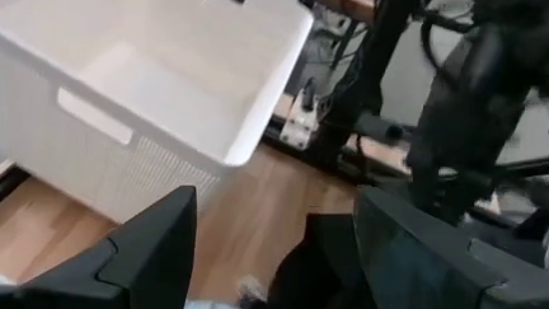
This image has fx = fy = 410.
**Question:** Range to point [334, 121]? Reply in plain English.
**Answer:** The camera is 70.0 cm from point [334, 121].

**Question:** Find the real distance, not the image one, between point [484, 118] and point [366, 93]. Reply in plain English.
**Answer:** Just about 31.5 cm.

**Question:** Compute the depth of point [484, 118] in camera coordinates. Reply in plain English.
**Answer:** Roughly 34.1 cm.

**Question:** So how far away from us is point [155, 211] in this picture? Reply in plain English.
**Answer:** Roughly 8.7 cm from the viewpoint.

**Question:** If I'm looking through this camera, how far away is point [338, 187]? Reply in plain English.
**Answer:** It's 72.8 cm away.

